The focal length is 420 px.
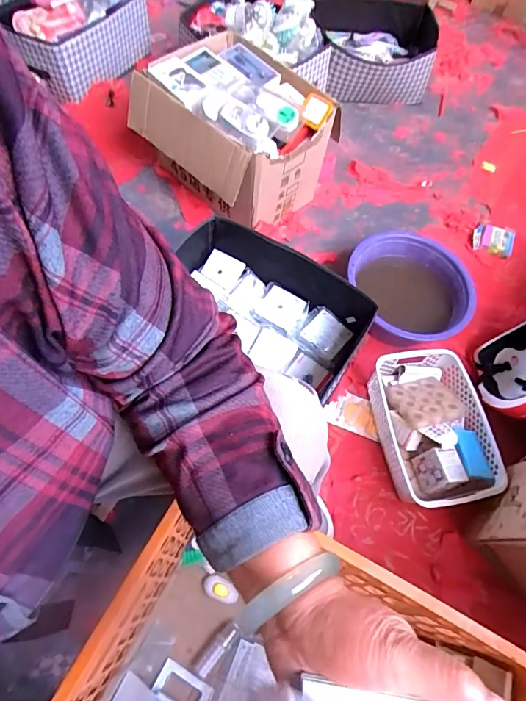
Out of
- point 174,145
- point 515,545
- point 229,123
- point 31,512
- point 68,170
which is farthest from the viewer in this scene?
point 174,145

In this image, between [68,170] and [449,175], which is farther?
[449,175]

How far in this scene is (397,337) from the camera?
943mm

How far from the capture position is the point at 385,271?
1.069m

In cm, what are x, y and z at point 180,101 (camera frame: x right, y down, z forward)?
(-18.8, -56.6, 94.4)

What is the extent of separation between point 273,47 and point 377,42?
1.506 ft

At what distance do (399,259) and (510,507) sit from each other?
1.981 feet

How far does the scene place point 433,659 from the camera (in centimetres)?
20.7

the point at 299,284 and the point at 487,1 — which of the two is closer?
the point at 299,284

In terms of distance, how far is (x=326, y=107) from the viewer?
0.956 meters

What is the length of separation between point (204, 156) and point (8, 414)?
2.875 ft

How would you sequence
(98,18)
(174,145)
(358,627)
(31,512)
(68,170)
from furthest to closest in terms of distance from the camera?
(98,18), (174,145), (31,512), (358,627), (68,170)

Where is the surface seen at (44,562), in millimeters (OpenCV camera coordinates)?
(-155, 151, 296)

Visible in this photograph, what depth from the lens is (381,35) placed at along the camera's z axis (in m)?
1.482

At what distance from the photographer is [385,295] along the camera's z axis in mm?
1079

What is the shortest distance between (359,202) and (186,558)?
1046mm

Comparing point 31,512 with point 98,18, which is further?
point 98,18

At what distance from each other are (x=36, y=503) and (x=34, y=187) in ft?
0.635

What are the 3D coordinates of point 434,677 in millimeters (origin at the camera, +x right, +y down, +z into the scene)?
(83, 158, 202)

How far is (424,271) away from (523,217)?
45.7 centimetres

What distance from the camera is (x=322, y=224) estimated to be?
1.214m

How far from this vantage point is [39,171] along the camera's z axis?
17.4 cm

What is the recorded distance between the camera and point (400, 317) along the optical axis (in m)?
1.080
